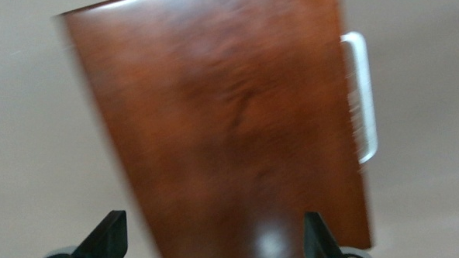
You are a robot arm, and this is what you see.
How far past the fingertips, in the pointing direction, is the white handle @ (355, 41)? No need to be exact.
34 cm
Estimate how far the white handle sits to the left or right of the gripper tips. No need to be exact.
21 cm right
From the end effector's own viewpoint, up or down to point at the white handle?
up
